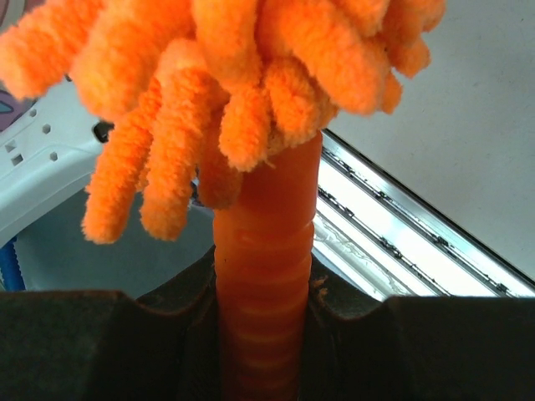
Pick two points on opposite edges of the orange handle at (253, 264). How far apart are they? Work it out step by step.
True size ≈ 2.4 cm
Opposite edges: (216, 261), (309, 270)
Size in the image = √((309 − 216)² + (270 − 261)²) = 93 px
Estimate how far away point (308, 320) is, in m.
0.083
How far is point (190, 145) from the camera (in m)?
0.059
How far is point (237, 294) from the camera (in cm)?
8.1
